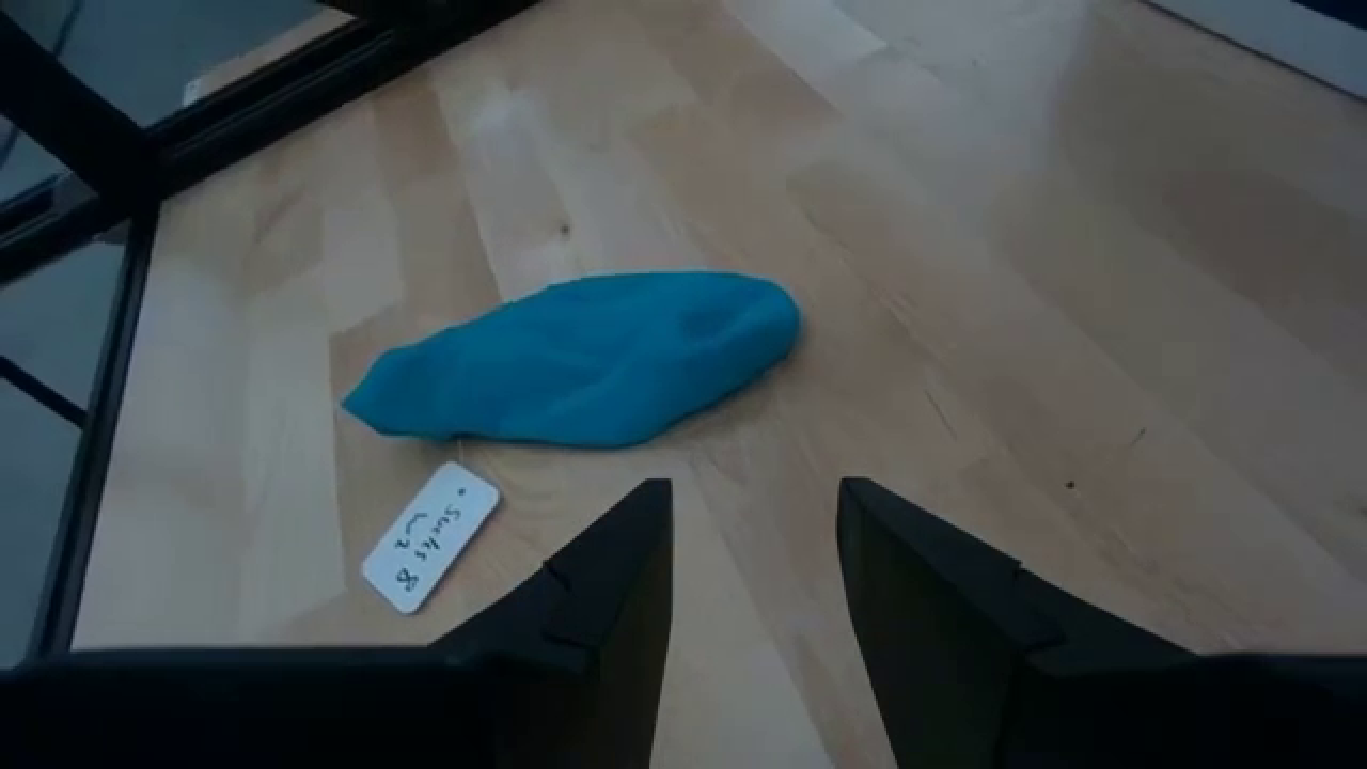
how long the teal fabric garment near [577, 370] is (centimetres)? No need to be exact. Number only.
17

